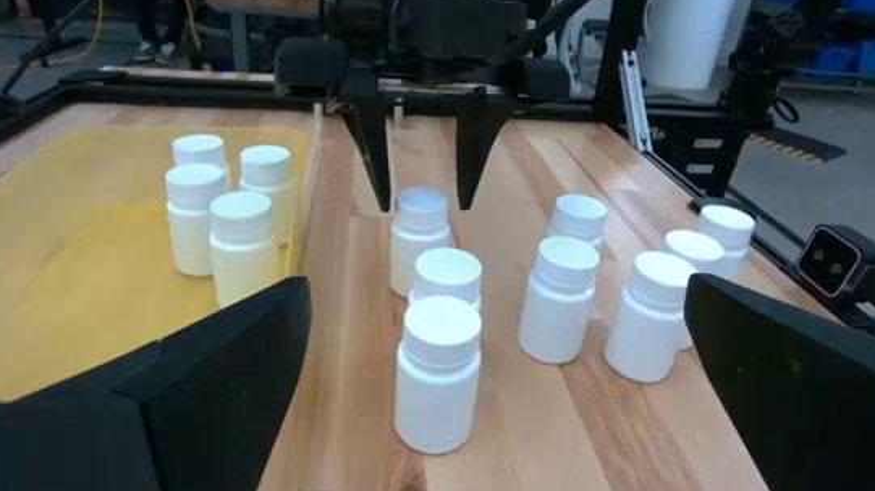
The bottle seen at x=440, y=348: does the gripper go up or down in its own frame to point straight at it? down
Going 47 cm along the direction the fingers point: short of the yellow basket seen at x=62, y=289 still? no
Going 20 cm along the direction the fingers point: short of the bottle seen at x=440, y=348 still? no
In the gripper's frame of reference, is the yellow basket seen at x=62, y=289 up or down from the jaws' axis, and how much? down by 11.0 cm
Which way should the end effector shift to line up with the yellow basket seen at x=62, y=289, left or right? left
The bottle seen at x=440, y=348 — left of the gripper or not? yes
